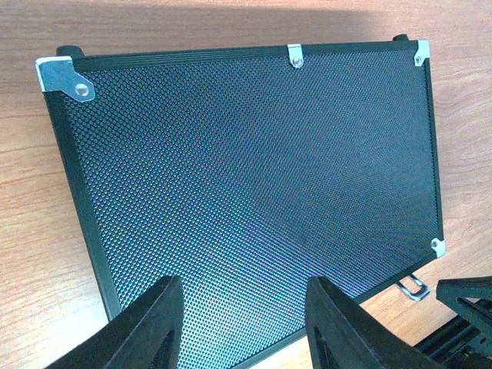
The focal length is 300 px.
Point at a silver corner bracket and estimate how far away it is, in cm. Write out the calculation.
Pixel: (57, 74)
Opposite edges: (65, 56), (65, 93)
Apparent size = 93 - 56 = 37 px
Real size ≈ 1.7 cm
Depth = focal length × real size / apparent size = 300 × 1.7 / 37 = 13.8 cm
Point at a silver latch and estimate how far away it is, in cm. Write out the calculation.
Pixel: (296, 58)
Opposite edges: (294, 44), (297, 68)
Apparent size = √((297 - 294)² + (68 - 44)²) = 24 px
Real size ≈ 1.5 cm
Depth = focal length × real size / apparent size = 300 × 1.5 / 24 = 18.8 cm
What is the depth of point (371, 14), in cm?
31.5
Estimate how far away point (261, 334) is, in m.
0.201
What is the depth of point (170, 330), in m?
0.082
